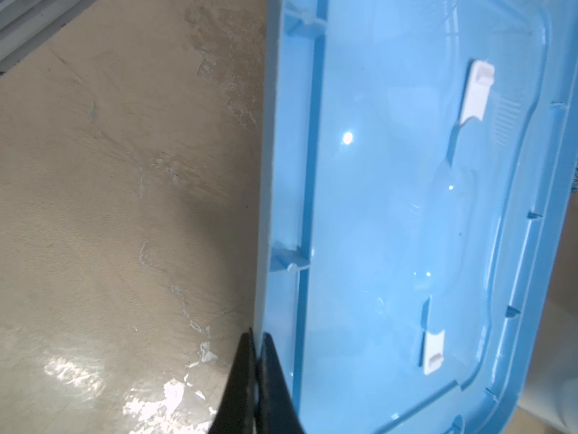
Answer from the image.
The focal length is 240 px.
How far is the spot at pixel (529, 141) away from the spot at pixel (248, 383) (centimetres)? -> 21.7cm.
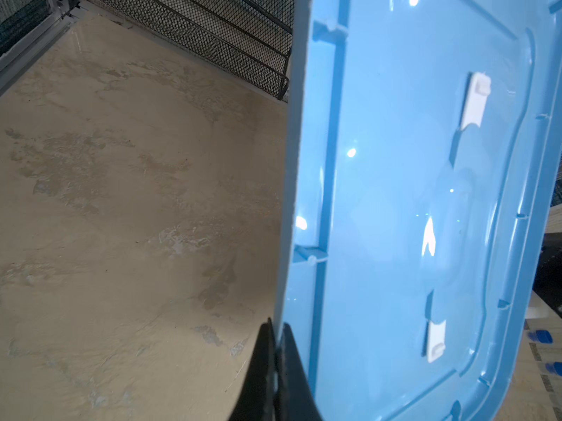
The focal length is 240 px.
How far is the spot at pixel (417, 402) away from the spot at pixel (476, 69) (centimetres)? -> 19.6cm.
